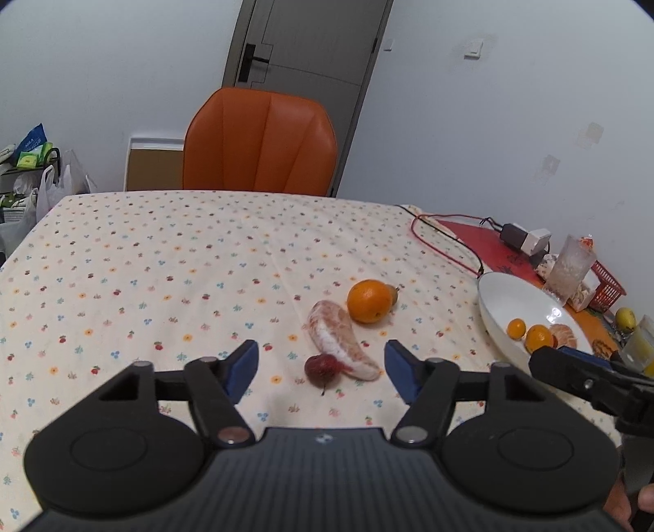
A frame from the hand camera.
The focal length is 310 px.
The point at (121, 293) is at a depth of 9 inches.
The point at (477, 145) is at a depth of 40 inches.
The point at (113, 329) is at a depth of 8 inches.
